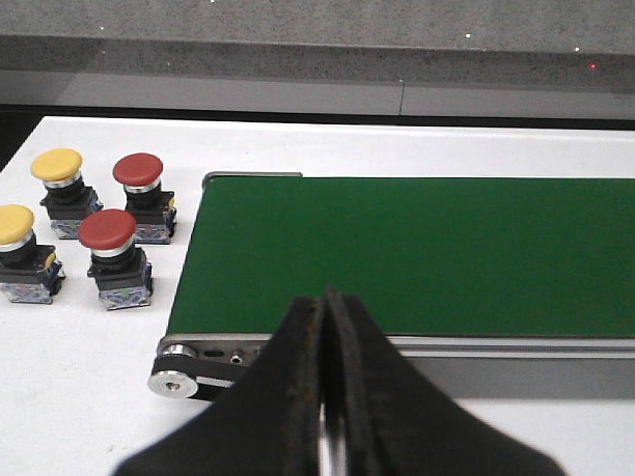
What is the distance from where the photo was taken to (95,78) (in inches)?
22.11

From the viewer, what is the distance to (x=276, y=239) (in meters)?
0.360

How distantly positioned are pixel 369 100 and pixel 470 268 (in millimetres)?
293

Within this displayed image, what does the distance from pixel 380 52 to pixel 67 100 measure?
36.1 cm

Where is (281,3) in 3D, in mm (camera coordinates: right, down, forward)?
(-43, -279, 595)

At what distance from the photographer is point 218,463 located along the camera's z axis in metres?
0.060

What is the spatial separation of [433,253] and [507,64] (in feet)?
0.934

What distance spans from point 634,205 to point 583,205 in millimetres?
39

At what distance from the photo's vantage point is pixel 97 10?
0.569 metres

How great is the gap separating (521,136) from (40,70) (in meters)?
0.539

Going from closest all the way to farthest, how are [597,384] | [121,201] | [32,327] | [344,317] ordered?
[344,317]
[597,384]
[32,327]
[121,201]

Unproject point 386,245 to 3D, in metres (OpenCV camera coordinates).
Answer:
(0.048, 0.005, 0.355)

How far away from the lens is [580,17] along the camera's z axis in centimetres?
57.4

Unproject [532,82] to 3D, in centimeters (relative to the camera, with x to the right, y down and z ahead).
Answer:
(23.1, -16.7, 54.0)

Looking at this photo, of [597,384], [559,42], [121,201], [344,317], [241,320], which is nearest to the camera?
[344,317]

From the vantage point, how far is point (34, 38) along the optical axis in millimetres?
526

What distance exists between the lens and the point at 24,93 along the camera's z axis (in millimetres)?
583

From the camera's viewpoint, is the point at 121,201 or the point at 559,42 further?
the point at 559,42

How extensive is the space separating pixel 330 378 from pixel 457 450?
4.6 cm

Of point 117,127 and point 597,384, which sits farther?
point 117,127

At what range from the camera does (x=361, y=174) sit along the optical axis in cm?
52.2

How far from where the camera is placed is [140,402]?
344 mm

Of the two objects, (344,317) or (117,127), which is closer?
(344,317)
